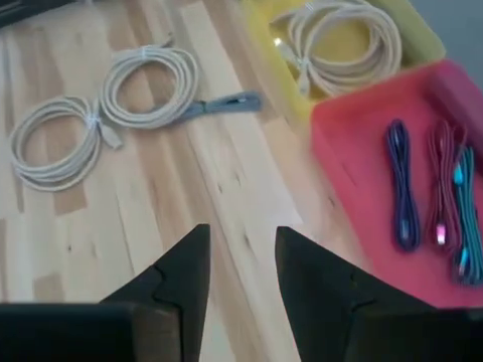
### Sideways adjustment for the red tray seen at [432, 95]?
right 270 mm

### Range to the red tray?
423 mm

